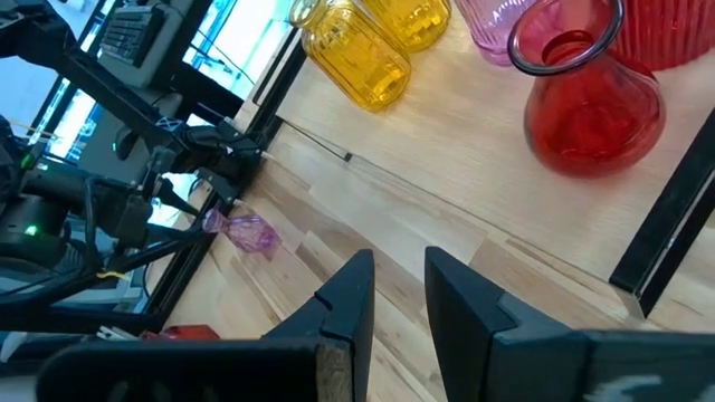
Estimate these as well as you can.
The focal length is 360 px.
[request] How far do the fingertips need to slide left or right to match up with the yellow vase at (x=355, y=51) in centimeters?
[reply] Left 1.9 cm
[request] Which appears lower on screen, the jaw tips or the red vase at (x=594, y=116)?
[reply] The jaw tips
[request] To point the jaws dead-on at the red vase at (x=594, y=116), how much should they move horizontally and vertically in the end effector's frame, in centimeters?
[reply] Right 9.8 cm, up 3.4 cm
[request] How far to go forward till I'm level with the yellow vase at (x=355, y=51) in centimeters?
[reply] 22.2 cm
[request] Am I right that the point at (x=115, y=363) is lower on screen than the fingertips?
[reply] Yes
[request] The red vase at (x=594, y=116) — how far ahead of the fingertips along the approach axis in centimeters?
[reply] 7.8 cm
